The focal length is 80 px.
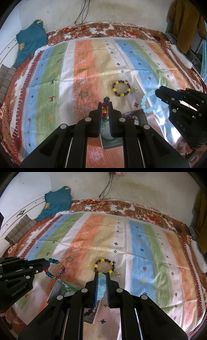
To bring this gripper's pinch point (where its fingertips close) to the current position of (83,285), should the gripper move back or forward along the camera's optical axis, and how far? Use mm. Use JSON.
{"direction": "forward", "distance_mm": 136}

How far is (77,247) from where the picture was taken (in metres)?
0.377

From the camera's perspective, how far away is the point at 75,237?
0.419 metres

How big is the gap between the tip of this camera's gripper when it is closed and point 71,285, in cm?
14.7

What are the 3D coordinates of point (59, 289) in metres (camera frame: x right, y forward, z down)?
(-0.141, 0.215, 0.106)

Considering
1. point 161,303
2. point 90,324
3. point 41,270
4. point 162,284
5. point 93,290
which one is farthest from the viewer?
point 162,284

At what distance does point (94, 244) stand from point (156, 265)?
32.7 cm

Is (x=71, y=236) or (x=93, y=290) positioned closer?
(x=93, y=290)

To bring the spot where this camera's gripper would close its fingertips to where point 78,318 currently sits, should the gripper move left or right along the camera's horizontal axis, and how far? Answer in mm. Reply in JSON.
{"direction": "left", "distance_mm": 18}

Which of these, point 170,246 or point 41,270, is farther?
point 170,246

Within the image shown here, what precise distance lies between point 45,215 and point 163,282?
3.644 feet

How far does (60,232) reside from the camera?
1.474 ft

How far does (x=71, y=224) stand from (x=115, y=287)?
554 millimetres

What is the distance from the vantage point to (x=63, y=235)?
42.8 centimetres

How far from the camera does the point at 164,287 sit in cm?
25.4

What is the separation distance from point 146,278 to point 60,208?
960 millimetres

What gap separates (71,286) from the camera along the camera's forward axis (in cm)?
23.2

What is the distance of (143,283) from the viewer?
0.893ft

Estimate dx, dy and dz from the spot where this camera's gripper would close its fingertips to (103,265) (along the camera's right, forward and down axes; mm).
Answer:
(2, 192, -2)

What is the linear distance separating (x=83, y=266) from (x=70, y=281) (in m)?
0.078

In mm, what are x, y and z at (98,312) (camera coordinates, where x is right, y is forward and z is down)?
(-16, 205, 176)

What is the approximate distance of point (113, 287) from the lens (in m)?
0.083

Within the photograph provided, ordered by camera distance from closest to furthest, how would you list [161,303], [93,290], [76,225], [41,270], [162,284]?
[93,290] < [41,270] < [161,303] < [162,284] < [76,225]

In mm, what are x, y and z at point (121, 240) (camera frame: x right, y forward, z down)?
(94, 409, -83)

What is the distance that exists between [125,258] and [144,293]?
167 mm

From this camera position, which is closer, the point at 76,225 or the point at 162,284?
the point at 162,284

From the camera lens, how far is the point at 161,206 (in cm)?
61.4
